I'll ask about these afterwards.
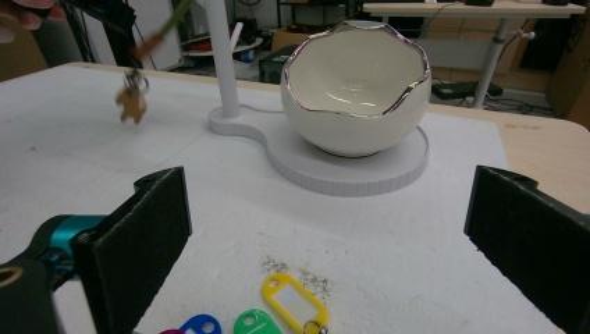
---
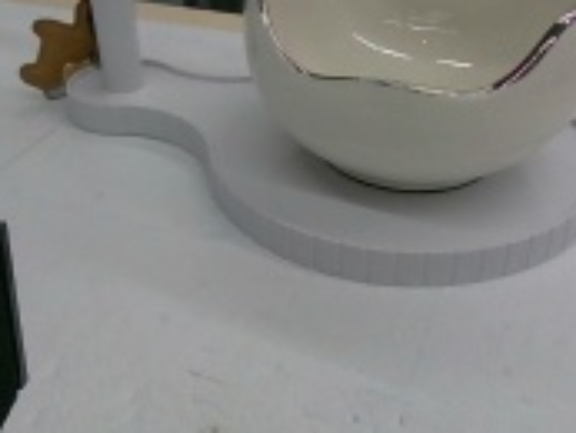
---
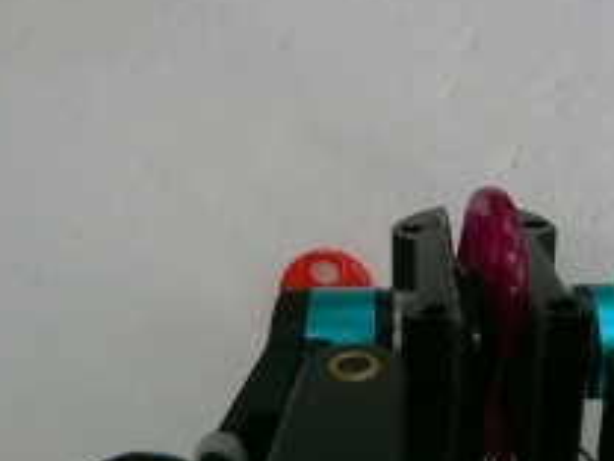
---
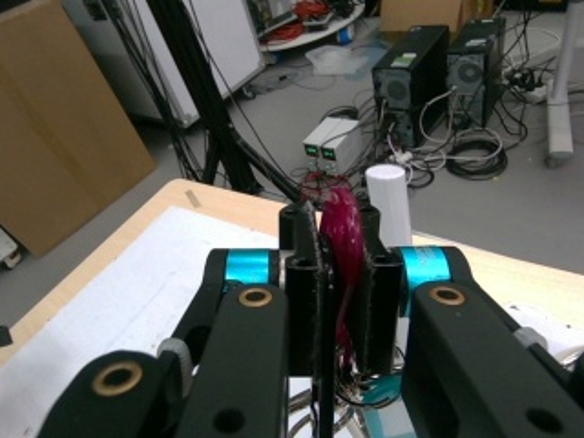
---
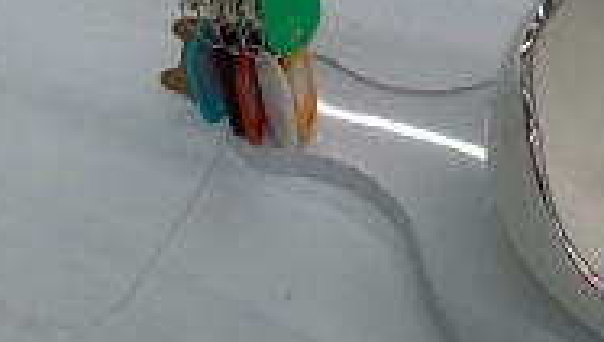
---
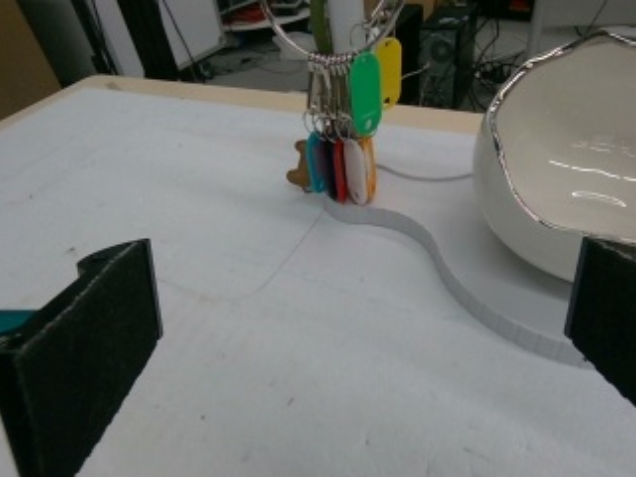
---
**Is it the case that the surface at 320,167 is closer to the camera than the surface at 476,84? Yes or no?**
yes

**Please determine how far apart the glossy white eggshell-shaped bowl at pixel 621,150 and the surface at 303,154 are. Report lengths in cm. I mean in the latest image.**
20.4 cm

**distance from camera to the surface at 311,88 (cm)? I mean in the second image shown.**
24.6 cm

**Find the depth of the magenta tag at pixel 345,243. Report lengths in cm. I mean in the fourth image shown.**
8.9 cm

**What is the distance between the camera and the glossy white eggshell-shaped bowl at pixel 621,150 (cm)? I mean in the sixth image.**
25.3 cm

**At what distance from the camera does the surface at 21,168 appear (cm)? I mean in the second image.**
32.7 cm

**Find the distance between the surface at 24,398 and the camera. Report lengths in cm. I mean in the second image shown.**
21.8 cm

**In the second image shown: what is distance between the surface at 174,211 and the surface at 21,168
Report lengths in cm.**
8.2 cm

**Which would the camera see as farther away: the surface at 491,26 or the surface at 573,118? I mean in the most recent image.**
the surface at 491,26

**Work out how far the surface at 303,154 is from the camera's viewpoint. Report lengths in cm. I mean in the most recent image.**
32.9 cm

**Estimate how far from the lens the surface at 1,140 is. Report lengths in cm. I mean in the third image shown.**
20.5 cm

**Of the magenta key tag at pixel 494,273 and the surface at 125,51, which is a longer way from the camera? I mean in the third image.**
the surface at 125,51

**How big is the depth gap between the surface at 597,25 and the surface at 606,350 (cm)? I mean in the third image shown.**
9.7 cm

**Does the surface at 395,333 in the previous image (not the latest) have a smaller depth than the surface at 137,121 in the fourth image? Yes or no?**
yes

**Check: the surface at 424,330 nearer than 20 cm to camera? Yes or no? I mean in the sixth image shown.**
no

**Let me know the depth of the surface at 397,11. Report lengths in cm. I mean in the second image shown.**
32.6 cm

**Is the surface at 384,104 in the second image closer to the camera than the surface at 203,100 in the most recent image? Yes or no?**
yes

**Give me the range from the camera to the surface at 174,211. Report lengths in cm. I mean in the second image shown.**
29.9 cm

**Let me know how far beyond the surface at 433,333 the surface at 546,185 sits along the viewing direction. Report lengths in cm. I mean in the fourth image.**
127.8 cm

